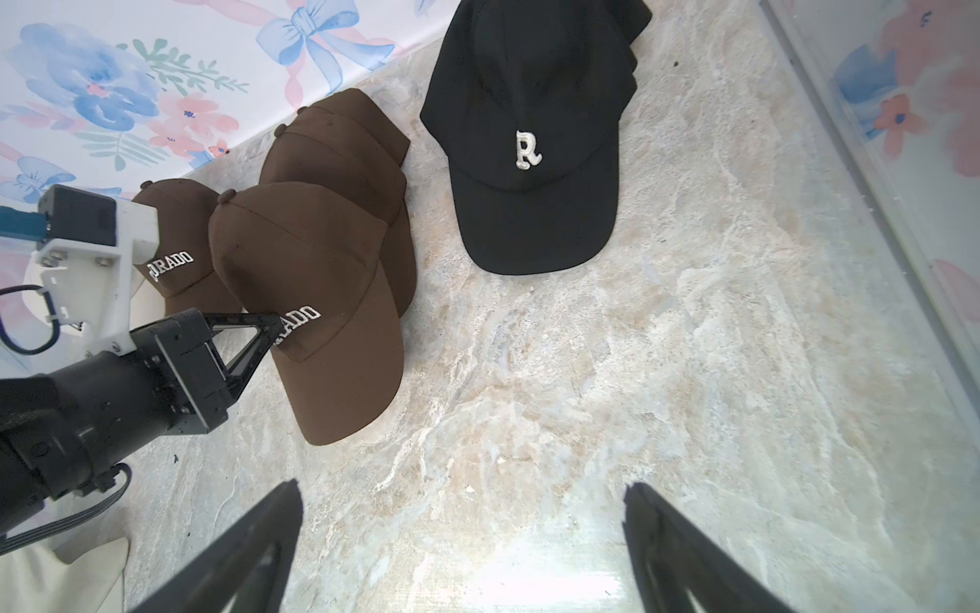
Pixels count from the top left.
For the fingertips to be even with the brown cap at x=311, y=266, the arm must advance 20.9 cm.
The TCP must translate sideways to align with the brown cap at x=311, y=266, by 13.4 cm to the left.
